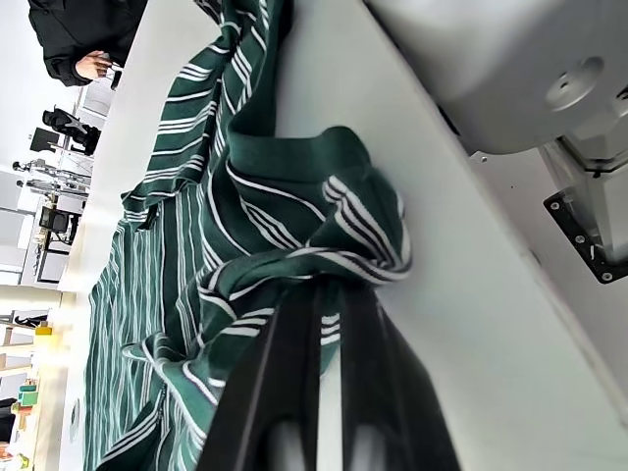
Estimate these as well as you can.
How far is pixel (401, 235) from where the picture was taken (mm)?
I'd estimate 94 mm.
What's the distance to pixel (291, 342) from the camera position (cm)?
About 6.6 cm from the camera.
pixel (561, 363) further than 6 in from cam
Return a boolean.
false
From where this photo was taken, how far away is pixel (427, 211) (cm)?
Roughly 9.8 cm from the viewpoint.
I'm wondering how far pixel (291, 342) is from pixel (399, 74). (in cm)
10.9 cm
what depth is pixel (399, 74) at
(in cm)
The camera is 11.6 cm from pixel (399, 74).
